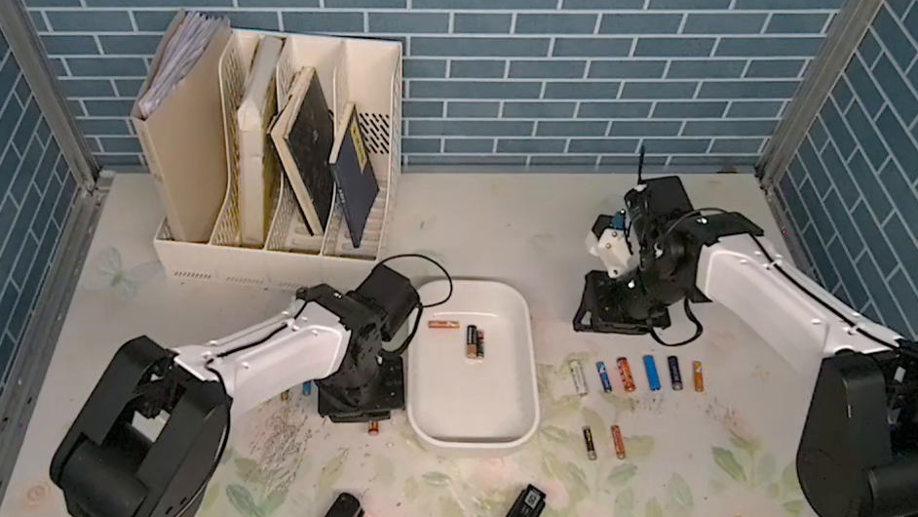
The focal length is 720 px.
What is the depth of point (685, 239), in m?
0.68
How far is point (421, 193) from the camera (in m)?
1.20
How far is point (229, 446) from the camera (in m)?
0.92
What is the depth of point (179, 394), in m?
0.52
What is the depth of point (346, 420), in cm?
83.6
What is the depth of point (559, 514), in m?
0.87
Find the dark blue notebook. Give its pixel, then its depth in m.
(353, 165), 1.088 m
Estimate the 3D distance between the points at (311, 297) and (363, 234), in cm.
46.1
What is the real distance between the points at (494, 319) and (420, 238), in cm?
19.4
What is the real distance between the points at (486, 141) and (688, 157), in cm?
35.9
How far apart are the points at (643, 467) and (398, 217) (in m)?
0.52
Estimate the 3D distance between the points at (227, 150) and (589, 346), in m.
0.59
